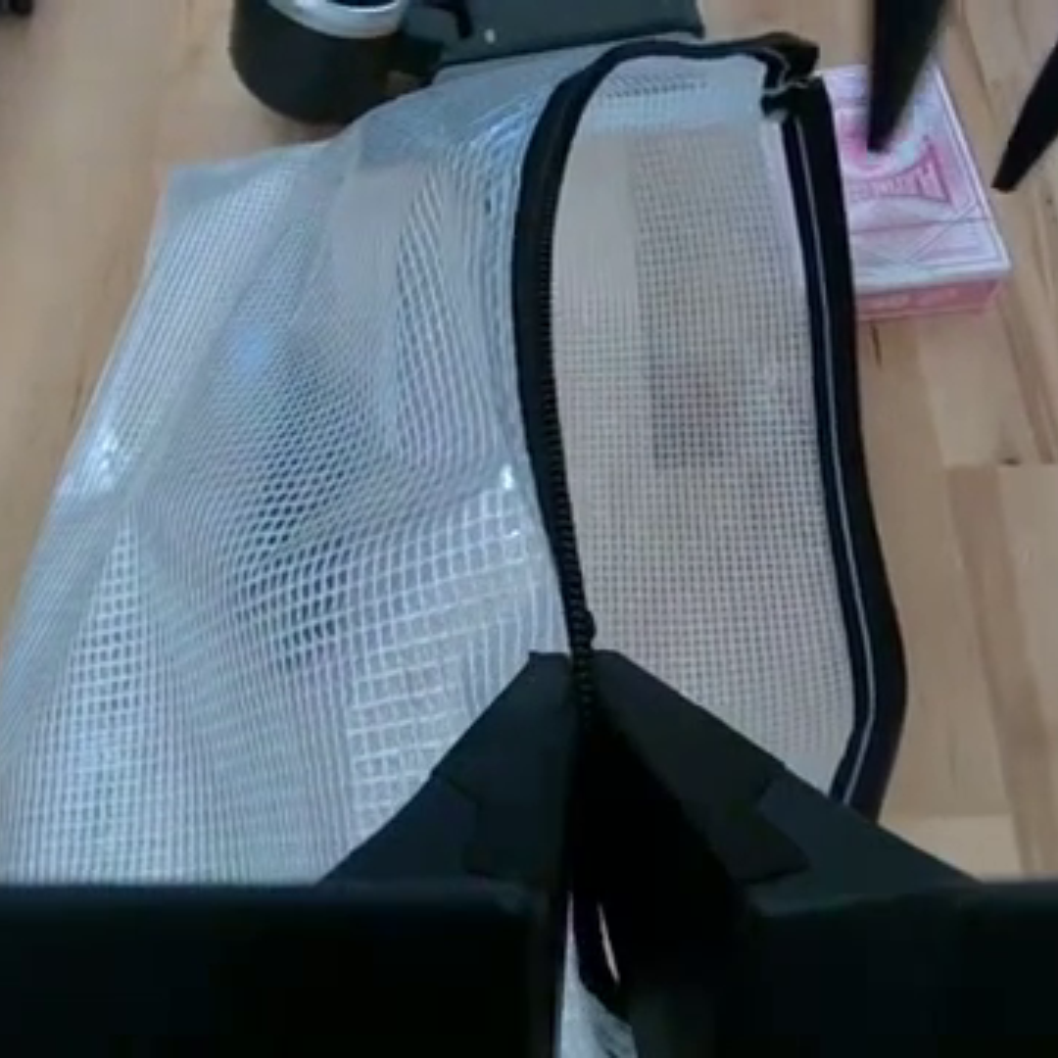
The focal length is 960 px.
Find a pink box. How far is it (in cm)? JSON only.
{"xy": [912, 216], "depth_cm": 30.3}
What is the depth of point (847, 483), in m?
0.289
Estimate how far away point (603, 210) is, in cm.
33.6
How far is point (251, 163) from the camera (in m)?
0.353
